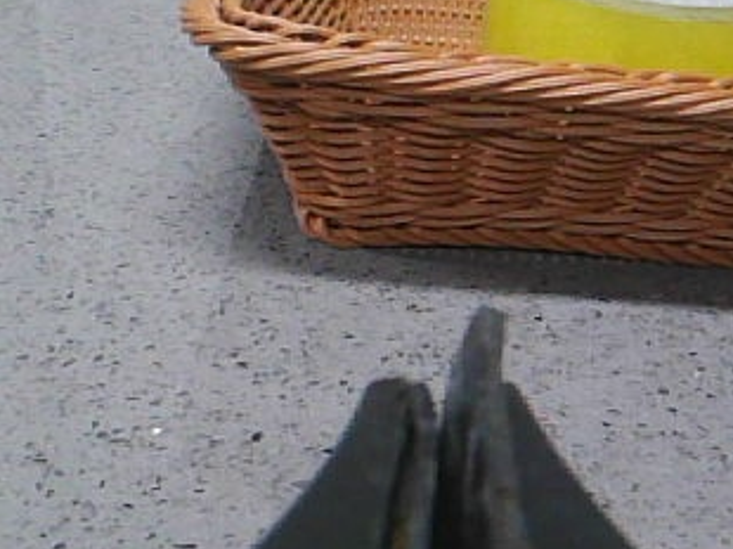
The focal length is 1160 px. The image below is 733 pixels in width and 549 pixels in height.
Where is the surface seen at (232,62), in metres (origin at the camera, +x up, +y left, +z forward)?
(0.051, 0.032, 0.278)

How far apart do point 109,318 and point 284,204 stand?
7.9 centimetres

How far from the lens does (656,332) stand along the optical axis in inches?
11.80

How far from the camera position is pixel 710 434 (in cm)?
26.3

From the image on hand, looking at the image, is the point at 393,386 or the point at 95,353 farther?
the point at 95,353

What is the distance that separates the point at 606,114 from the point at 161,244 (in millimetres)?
128

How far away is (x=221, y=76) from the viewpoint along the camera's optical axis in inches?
17.73

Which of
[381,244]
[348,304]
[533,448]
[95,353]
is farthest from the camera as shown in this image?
[381,244]

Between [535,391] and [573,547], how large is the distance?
7.51 inches

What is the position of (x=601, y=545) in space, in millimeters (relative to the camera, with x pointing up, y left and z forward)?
(-20, -17, 86)

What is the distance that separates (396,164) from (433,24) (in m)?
0.205

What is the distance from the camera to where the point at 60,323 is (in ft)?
0.946

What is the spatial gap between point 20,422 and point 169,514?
0.044 meters

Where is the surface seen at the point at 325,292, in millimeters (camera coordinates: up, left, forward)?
(-5, 11, 308)

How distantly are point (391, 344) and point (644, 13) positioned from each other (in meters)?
0.129

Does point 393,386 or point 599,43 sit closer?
point 393,386

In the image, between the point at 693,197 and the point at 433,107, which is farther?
the point at 693,197

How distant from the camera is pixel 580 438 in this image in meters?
0.259

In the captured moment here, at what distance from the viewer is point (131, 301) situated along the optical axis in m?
0.299

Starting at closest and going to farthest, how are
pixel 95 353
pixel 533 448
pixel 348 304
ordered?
pixel 533 448
pixel 95 353
pixel 348 304

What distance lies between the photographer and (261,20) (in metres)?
0.280

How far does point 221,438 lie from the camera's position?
252 mm

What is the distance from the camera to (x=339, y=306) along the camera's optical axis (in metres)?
0.302
